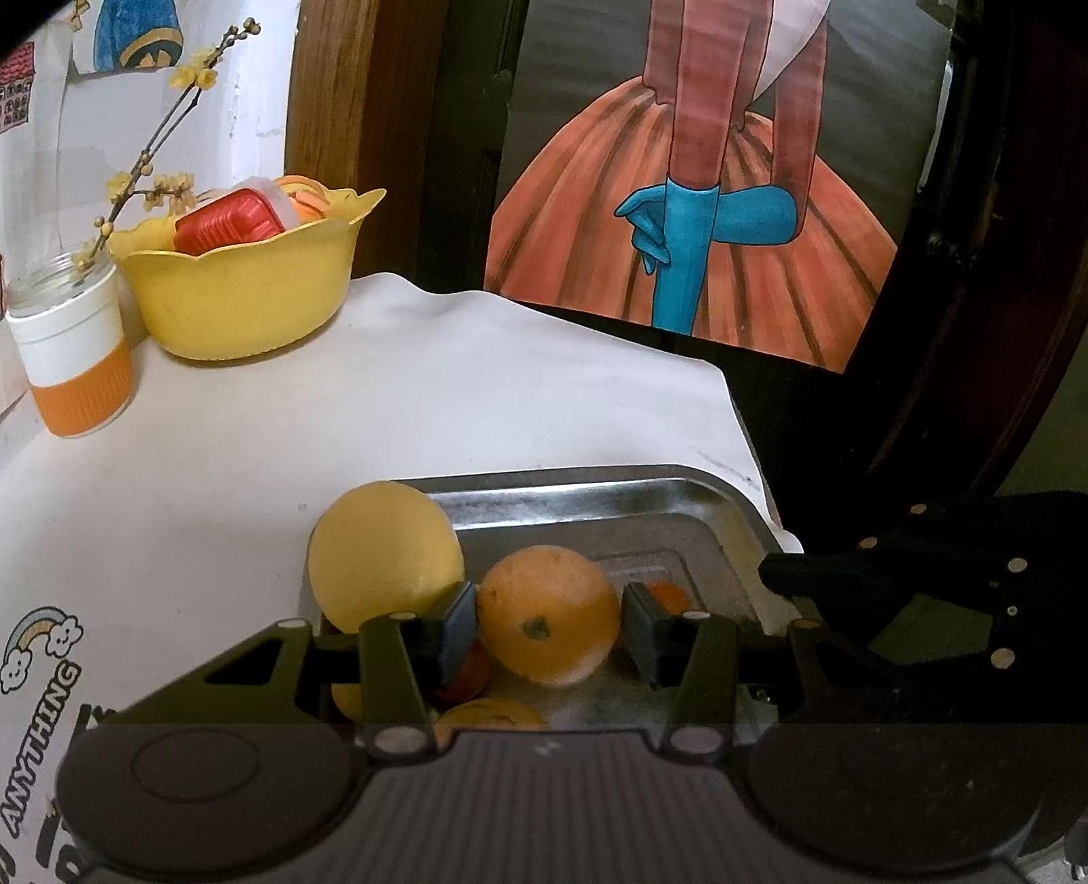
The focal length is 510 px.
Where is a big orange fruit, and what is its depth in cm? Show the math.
Location: (545, 606)
Edges: (485, 576), (609, 651)
Apparent span = √((609 - 485)² + (651 - 576)²) = 145 px
True span ≈ 4.5 cm
Distance from the camera = focal length × true span / apparent span = 510 × 4.5 / 145 = 15.8 cm
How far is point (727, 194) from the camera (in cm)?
56.8
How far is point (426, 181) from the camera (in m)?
0.571
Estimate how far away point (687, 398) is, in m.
0.369
